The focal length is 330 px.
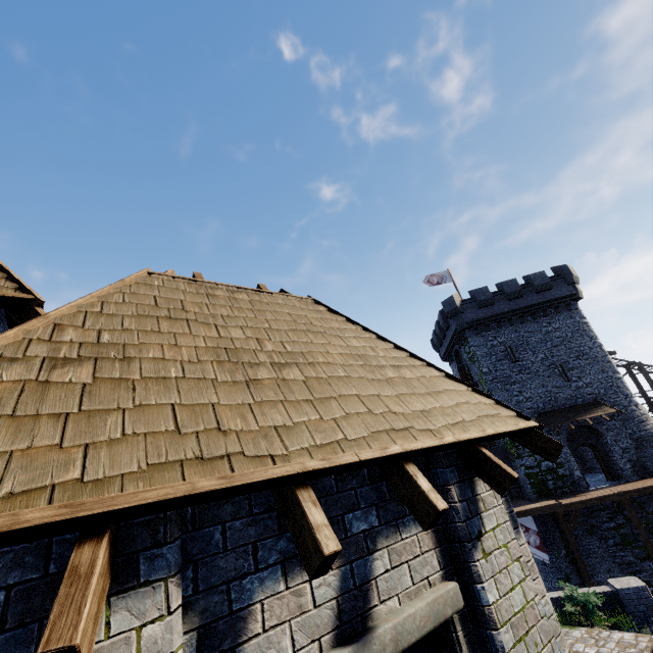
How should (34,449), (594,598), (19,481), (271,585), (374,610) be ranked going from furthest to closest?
1. (594,598)
2. (374,610)
3. (271,585)
4. (34,449)
5. (19,481)

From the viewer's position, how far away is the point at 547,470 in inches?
953

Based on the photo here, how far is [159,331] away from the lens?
141 inches

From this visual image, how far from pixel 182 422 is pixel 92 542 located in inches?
35.2

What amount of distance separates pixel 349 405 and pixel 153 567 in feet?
7.01

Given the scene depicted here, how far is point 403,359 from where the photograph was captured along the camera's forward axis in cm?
539

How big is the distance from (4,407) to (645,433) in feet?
112

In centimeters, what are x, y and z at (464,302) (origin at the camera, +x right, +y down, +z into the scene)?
(1265, -219, 2988)

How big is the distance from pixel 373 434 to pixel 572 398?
29.7 m

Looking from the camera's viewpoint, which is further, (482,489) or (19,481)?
(482,489)

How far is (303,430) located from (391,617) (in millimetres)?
1761

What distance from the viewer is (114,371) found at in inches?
108

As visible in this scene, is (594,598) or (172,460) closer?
(172,460)

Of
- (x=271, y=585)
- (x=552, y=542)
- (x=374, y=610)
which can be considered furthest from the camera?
(x=552, y=542)

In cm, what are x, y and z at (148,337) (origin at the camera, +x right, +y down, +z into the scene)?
(-184, 11, 337)

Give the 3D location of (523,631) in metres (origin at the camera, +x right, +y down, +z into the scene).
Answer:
(2.05, 3.16, 3.38)

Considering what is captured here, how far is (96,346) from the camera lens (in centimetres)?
298

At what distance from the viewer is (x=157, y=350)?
324 centimetres

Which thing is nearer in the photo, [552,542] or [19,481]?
[19,481]

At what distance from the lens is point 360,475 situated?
340cm

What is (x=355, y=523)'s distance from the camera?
10.3 ft

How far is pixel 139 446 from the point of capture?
7.31 ft

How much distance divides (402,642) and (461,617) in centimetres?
99
